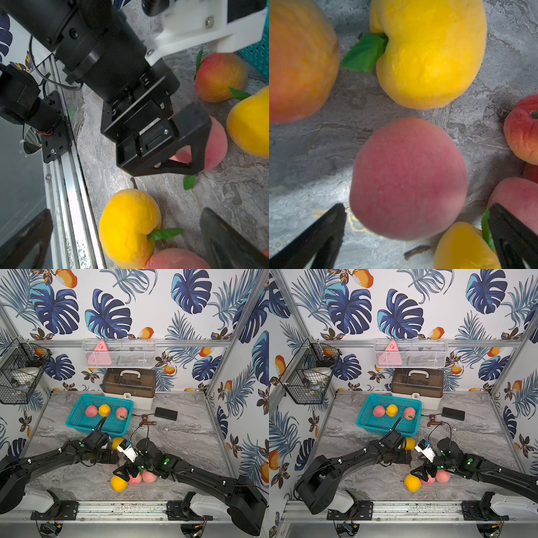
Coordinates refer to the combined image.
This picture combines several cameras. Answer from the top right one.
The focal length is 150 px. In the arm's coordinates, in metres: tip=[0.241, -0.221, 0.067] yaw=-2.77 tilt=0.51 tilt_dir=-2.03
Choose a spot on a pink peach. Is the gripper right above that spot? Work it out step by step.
Pink peach: pixel (408, 177)
Where the gripper would land: (418, 212)
Offset right in the image ~ -0.010 m
Offset up in the image ~ 0.030 m
Image right, in the arm's axes = (cos(yaw), sin(yaw)) = (cos(-2.77), sin(-2.77)) = (-0.932, -0.363)
Image up, in the arm's axes = (-sin(yaw), cos(yaw)) = (0.363, -0.932)
Move = offset right * image right + offset up * image up = -0.010 * (-0.932, -0.363) + 0.030 * (0.363, -0.932) = (0.020, -0.024) m
New position = tip + move = (0.241, -0.221) + (0.020, -0.024) = (0.261, -0.245) m
Distance to move = sqrt(0.020**2 + (-0.024)**2) = 0.031 m
Lined up (within 0.02 m)? 0.031 >= 0.02, so no
